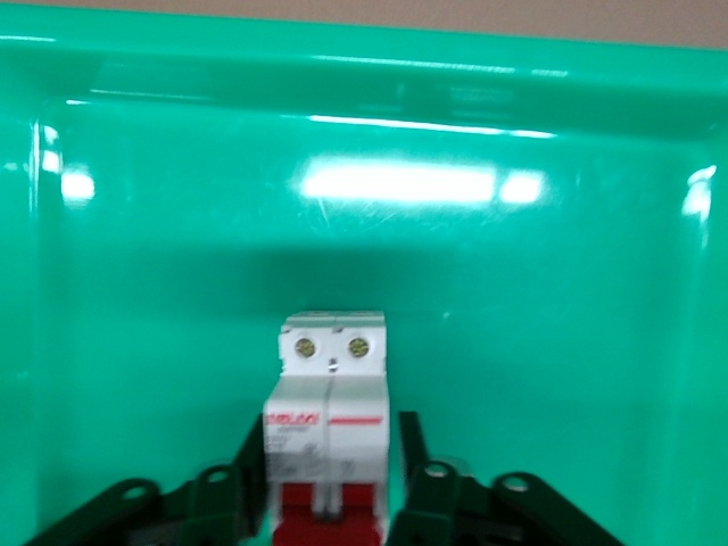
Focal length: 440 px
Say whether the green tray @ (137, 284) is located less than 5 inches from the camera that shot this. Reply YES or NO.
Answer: NO.
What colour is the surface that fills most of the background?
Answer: Green
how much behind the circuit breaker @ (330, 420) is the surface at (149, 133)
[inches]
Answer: 2.3 inches.
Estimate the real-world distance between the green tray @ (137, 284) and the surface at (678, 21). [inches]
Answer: 9.8 inches.
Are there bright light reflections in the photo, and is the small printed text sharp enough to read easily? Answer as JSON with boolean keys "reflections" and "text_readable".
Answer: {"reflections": true, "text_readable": false}
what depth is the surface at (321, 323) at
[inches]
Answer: 6.0 inches.
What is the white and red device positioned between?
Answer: The two black gripper fingers
